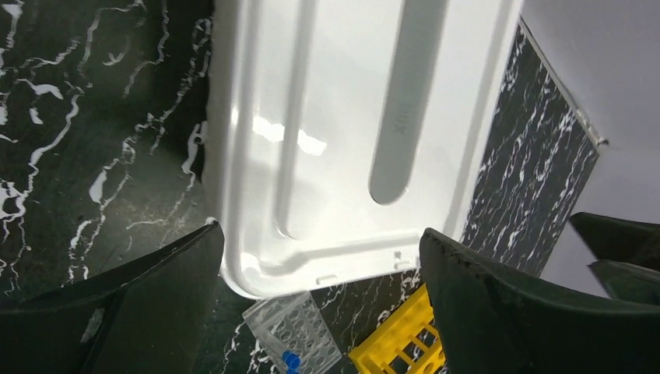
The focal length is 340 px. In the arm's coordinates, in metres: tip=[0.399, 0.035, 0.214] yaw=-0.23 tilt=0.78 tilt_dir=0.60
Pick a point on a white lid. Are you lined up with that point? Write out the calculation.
White lid: at (327, 118)
Going straight down, the gripper lands at: (275, 201)
Offset right in the picture ~ 0.031 m
Offset up in the picture ~ 0.043 m
Picture right, in the arm's axes = (cos(yaw), sin(yaw)) = (cos(-0.23), sin(-0.23)) = (0.974, -0.228)
Picture up, in the arm's axes = (-sin(yaw), cos(yaw)) = (0.228, 0.974)
Move = offset right * picture right + offset up * picture up = 0.031 * (0.974, -0.228) + 0.043 * (0.228, 0.974) = (0.040, 0.035) m
New position = tip + move = (0.399, 0.035) + (0.040, 0.035) = (0.439, 0.070) m
Length of the move = sqrt(0.040**2 + 0.035**2) = 0.053 m
Lined up (within 0.02 m)? 0.053 >= 0.02, so no
